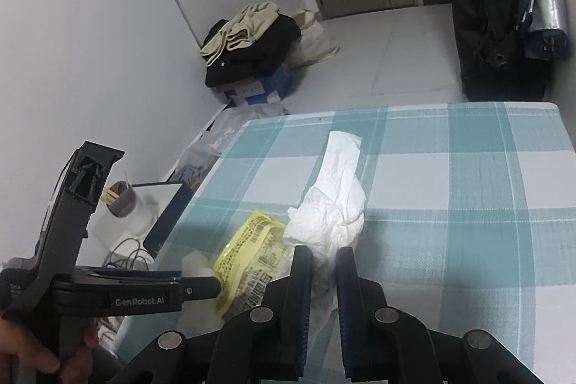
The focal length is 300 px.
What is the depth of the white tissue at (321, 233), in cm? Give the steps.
Real span ≈ 3.0 cm
Endpoints: (288, 223), (353, 244)
Span in the image = √((353 - 288)² + (244 - 223)²) = 68 px
Depth = focal length × real span / span in the image = 300 × 3.0 / 68 = 13.2 cm
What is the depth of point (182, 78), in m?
1.159
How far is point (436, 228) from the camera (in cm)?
22.2
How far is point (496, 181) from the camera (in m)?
0.230
